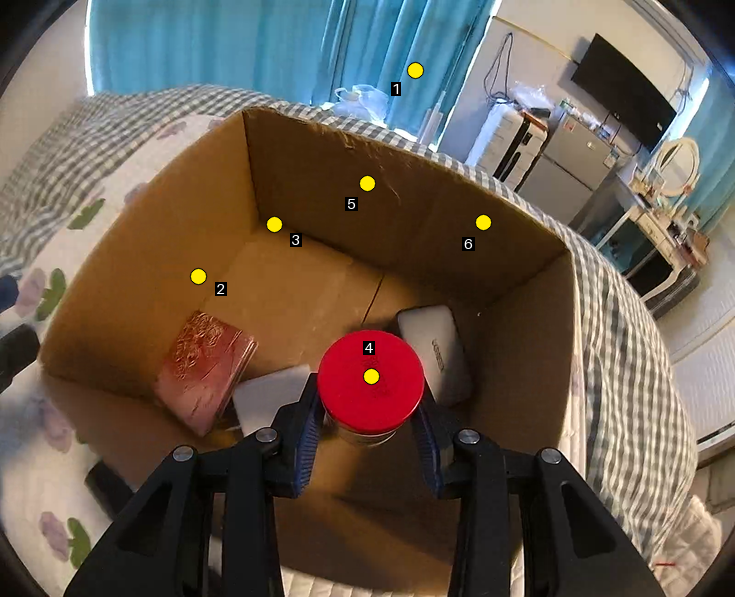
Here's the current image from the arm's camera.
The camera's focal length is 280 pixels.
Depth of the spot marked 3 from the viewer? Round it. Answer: 9 in
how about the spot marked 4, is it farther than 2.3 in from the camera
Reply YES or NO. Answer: YES
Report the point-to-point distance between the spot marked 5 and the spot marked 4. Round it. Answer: 5 in
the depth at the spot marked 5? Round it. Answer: 6 in
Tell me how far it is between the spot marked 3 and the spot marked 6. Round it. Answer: 6 in
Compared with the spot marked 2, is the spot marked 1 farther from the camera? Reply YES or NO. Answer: YES
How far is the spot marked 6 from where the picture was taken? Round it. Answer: 6 in
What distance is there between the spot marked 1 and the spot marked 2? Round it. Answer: 76 in
